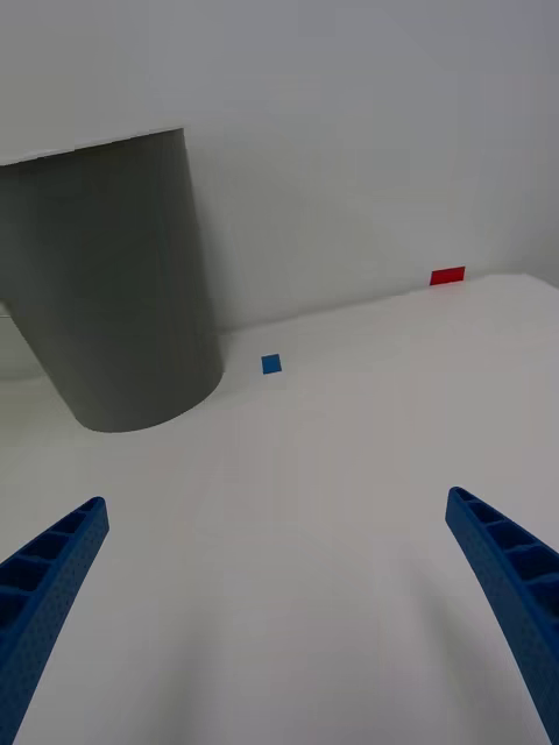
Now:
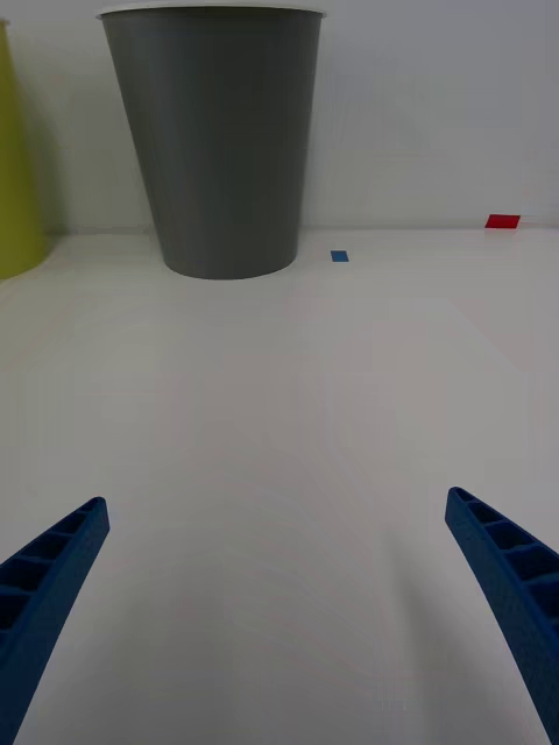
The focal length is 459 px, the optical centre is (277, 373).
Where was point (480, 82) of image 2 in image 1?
[385, 145]
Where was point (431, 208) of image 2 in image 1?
[367, 279]
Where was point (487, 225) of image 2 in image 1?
[431, 282]
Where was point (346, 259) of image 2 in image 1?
[279, 366]
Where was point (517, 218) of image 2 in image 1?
[462, 269]
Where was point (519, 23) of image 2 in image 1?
[410, 84]
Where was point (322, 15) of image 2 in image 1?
[182, 129]
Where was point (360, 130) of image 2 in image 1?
[270, 218]
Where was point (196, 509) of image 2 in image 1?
out of view
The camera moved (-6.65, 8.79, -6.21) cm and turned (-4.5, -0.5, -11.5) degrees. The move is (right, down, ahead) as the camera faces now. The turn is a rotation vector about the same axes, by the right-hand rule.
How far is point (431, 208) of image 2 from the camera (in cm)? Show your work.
Same point in image 1: (367, 279)
Lens distortion: small
Corrected for the turn = (367, 279) rotated by (4.5, 0.5, 11.5) degrees = (394, 262)
Parallax in y = 262 − 208 = 54 px
Pixels from centre = 262 − 373 = -111 px
Depth = (focal length × move down − pixels from centre × move ahead) ÷ parallax = (459 × 8.79 − (-111) × (-6.21)) ÷ 54 = (4034.61 − 689.31) ÷ 54 = 3345.3 ÷ 54 = 62.0 cm
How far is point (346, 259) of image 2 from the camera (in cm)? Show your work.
Same point in image 1: (279, 366)
Lens distortion: small
Corrected for the turn = (279, 366) rotated by (4.5, 0.5, 11.5) degrees = (288, 331)
Parallax in y = 331 − 259 = 72 px
Pixels from centre = 331 − 373 = -42 px
Depth = (focal length × move down − pixels from centre × move ahead) ÷ parallax = (459 × 8.79 − (-42) × (-6.21)) ÷ 72 = (4034.61 − 260.82) ÷ 72 = 3773.79 ÷ 72 = 52.4 cm
